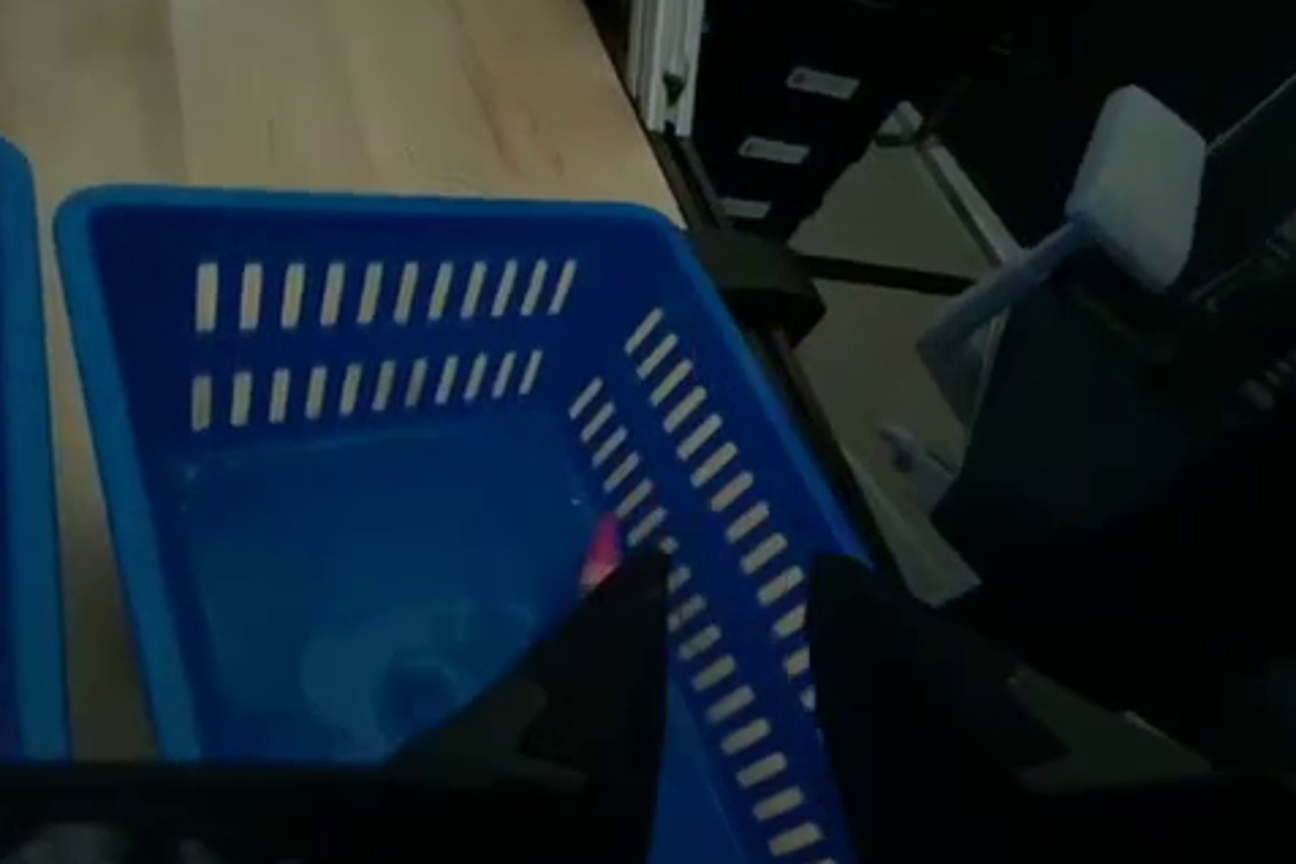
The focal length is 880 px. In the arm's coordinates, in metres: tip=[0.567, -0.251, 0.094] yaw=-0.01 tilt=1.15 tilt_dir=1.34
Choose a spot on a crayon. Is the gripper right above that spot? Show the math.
Crayon: pixel (599, 550)
Spot straight below the gripper: (538, 807)
Offset right in the image ≈ 0.006 m
Offset up in the image ≈ 0.055 m
Image right, in the arm's axes = (cos(yaw), sin(yaw)) = (cos(-0.01), sin(-0.01)) = (1.000, -0.010)
Image up, in the arm's axes = (-sin(yaw), cos(yaw)) = (0.010, 1.000)
Move = offset right * image right + offset up * image up = 0.006 * (1.000, -0.010) + 0.055 * (0.010, 1.000) = (0.007, 0.055) m
Goal = tip + move = (0.567, -0.251) + (0.007, 0.055) = (0.574, -0.196) m
Length of the move = sqrt(0.007^2 + 0.055^2) = 0.055 m
Lined up (within 0.02 m)? 0.055 >= 0.02, so no
